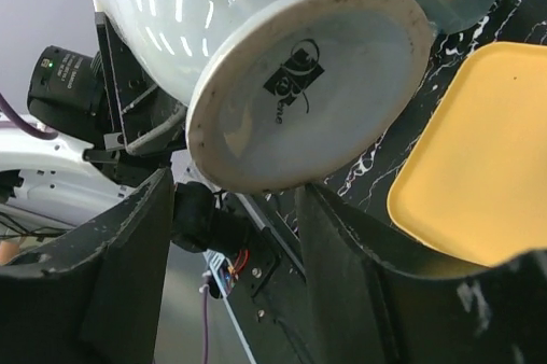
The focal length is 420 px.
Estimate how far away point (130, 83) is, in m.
0.241
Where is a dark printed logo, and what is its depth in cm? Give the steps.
Pixel: (295, 74)
Edges: (276, 110), (319, 55)
Apparent span = √((319 - 276)² + (110 - 55)²) = 70 px
Physical span ≈ 1.9 cm
Depth = focal length × physical span / apparent span = 420 × 1.9 / 70 = 11.4 cm
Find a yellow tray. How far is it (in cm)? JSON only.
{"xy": [485, 191], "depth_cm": 39.1}
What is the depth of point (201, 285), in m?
0.690
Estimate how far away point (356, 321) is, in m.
0.070
